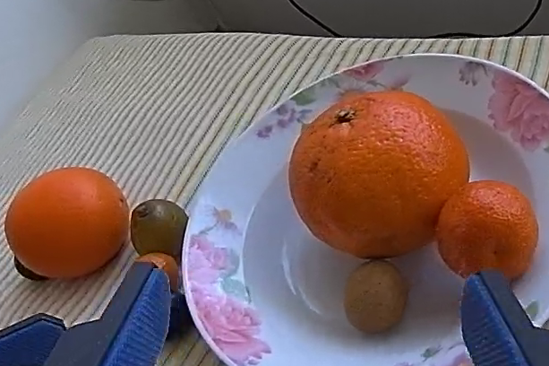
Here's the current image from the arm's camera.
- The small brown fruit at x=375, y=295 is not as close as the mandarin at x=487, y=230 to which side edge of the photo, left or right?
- Right
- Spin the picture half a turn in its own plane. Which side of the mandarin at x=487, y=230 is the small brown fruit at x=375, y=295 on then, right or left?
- Right
